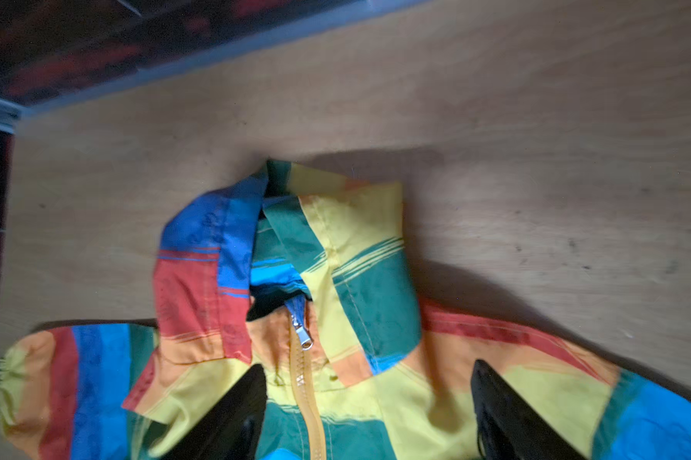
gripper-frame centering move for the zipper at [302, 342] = left: 42 mm, then down: 62 mm
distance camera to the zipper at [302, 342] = 184 mm
